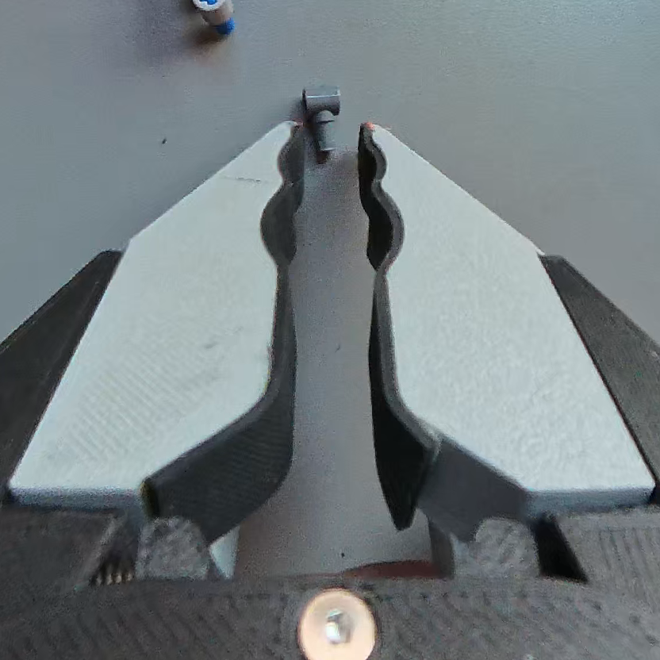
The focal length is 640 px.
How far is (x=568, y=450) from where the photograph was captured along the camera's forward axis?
7.2 cm

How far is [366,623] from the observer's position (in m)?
0.057

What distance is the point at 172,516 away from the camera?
7.0 cm

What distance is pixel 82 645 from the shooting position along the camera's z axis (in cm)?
5.6

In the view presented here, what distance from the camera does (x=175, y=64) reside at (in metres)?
0.142

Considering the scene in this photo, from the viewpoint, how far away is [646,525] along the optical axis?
67 millimetres

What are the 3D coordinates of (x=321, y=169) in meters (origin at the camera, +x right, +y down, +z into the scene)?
(-0.002, -0.041, 0.152)

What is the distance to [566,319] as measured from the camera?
3.38 inches

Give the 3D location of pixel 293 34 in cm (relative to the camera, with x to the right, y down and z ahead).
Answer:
(-0.9, -7.3, 14.4)

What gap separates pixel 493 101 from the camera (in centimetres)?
15.4

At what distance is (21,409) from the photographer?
75 millimetres
